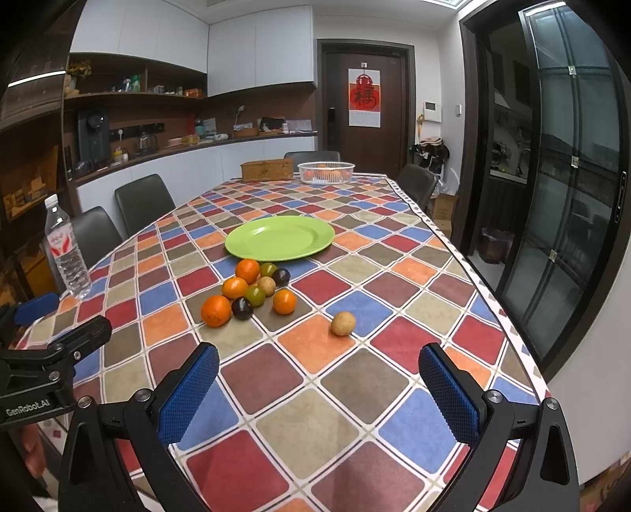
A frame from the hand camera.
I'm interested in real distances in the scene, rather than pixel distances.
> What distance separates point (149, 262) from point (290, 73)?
Approximately 202.3 cm.
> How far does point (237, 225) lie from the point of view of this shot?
Approximately 58.6 cm.
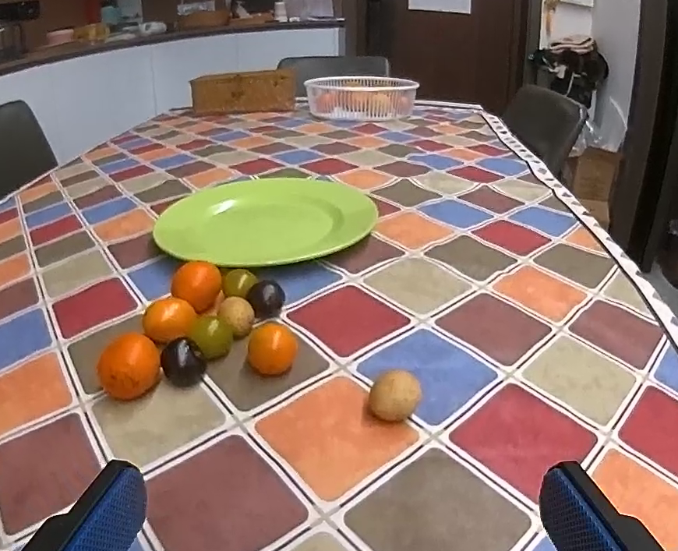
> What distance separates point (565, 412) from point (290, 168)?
Approximately 52.1 cm.
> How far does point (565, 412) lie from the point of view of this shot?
Approximately 25.4 cm.
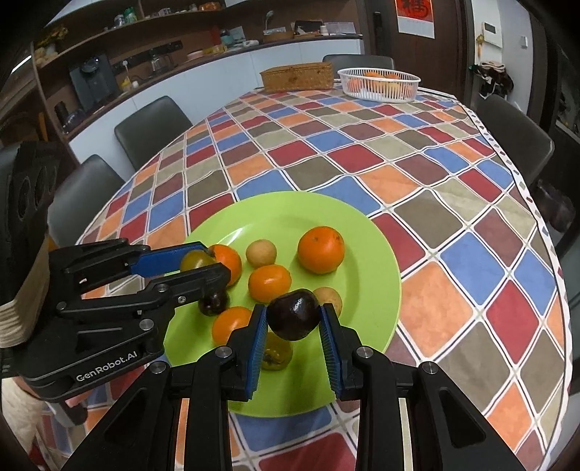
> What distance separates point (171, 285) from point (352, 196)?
Approximately 21.8 cm.
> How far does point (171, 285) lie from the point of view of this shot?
Approximately 11.0 cm.
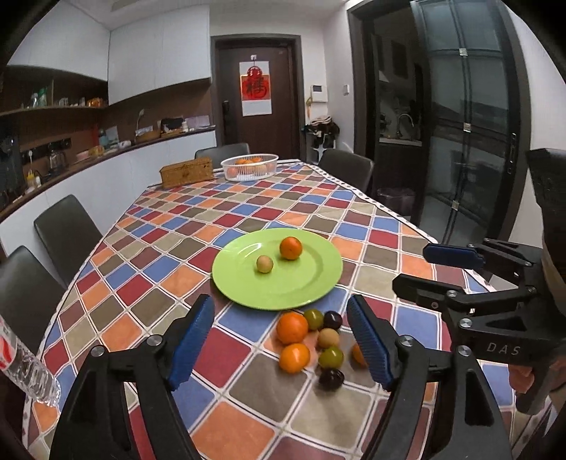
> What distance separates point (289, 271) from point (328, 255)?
Approximately 7.4 cm.
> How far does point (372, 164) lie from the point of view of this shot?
Approximately 67.6 cm.
